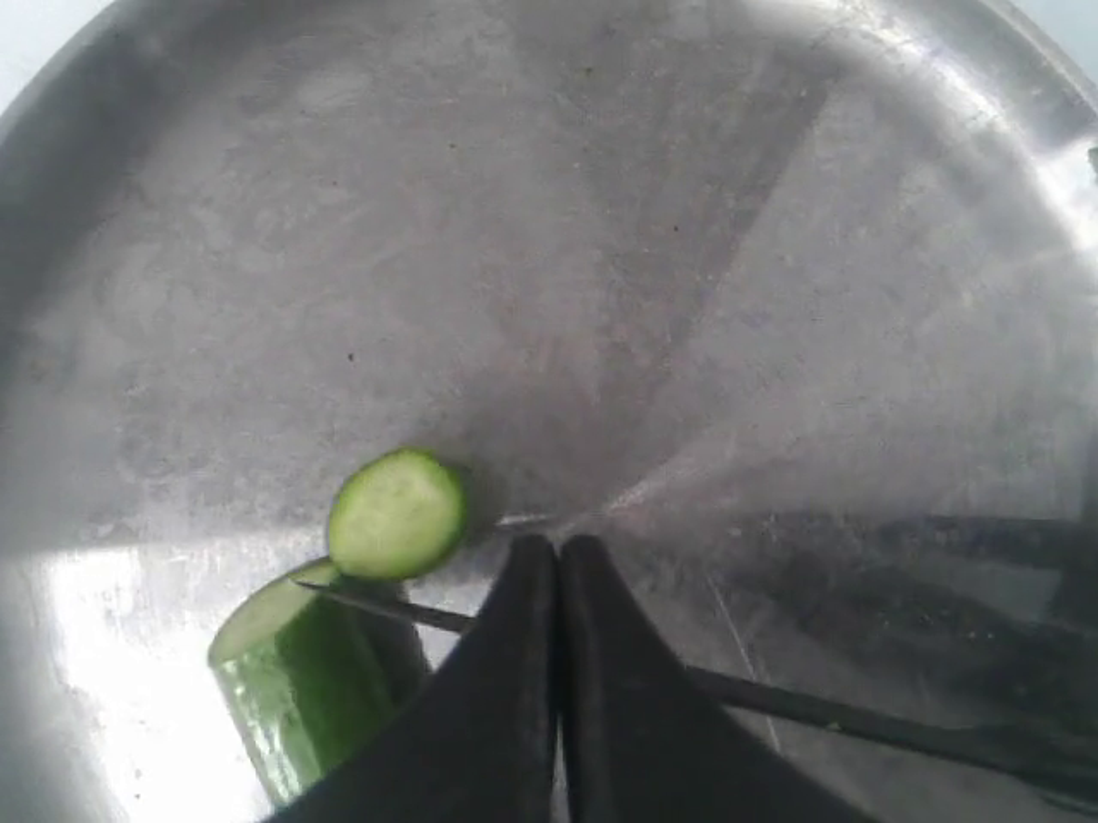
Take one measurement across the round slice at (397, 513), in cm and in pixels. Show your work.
Physical size ≈ 2.2 cm
Endpoints: (397, 451), (397, 578)
Apparent size = 578 − 451 = 127 px
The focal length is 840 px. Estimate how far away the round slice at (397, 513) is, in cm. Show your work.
Depth = focal length × physical size ÷ apparent size = 840 × 2.2 ÷ 127 = 14.6 cm
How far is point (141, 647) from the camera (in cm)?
15.7
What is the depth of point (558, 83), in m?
0.170
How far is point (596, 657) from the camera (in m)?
0.084
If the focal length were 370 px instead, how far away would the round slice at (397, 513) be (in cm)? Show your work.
Depth = focal length × physical size ÷ apparent size = 370 × 2.2 ÷ 127 = 6.4 cm
